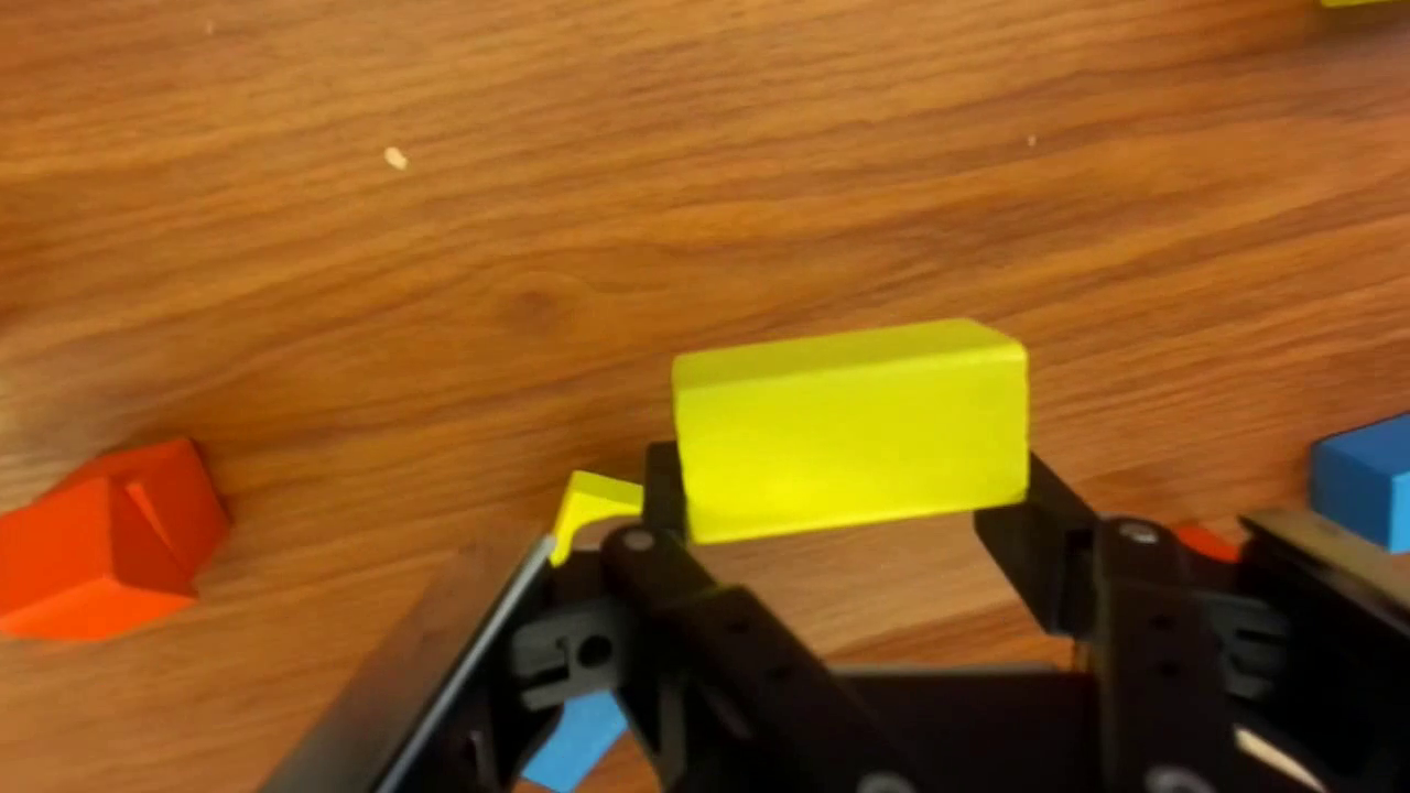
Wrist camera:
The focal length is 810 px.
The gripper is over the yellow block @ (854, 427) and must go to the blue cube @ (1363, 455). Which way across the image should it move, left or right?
Right.

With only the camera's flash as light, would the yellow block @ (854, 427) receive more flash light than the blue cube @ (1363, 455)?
Yes.

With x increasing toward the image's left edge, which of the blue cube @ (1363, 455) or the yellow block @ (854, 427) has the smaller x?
The blue cube.

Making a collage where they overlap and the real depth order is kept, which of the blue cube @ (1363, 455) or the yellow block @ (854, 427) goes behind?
The blue cube.

